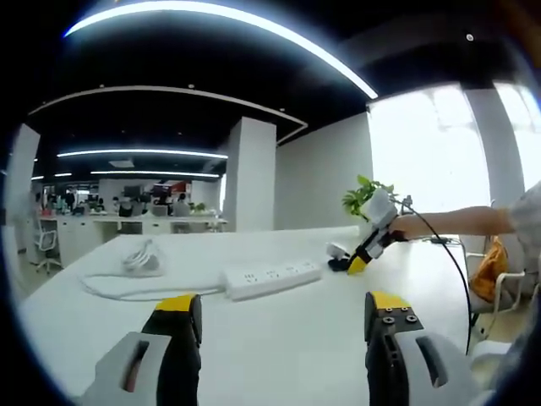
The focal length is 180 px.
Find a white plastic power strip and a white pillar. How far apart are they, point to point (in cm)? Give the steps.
White plastic power strip: pixel (259, 281), depth ≈ 29.2 cm
White pillar: pixel (248, 205), depth ≈ 286.2 cm
Offset across the image ≈ 51.9 cm
Depth offset = 286.2 - 29.2 = 257.0 cm
Total distance = √(offset across the image² + depth offset²) = √(51.9² + 257.0²) = 262.2 cm
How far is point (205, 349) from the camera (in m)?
0.135
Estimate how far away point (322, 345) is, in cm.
15.3
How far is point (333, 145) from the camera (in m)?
2.926
